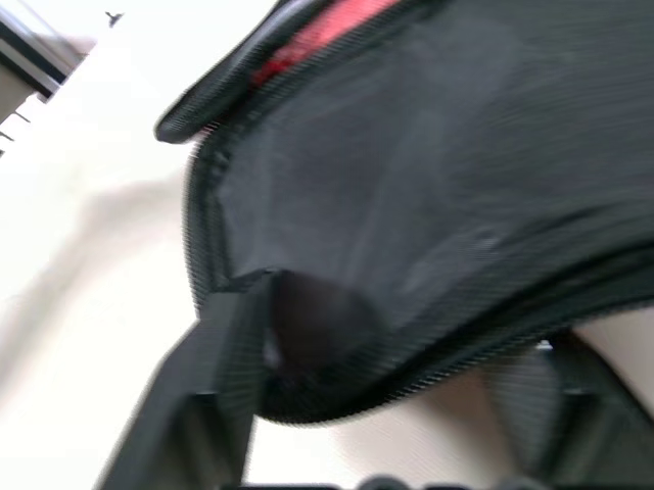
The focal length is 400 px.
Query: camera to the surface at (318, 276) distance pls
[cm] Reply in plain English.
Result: The distance between the lens and the surface at (318, 276) is 9.9cm.
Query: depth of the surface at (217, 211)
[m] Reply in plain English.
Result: Seen from the camera, the surface at (217, 211) lies at a depth of 0.131m.
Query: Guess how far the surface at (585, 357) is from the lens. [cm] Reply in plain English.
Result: Along the camera's viewing axis, the surface at (585, 357) is 6.2cm out.
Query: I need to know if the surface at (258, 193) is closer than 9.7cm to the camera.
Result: nope
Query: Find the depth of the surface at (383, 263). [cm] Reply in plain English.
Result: The z-distance from the camera to the surface at (383, 263) is 9.1cm.
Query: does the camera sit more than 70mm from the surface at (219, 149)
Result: yep
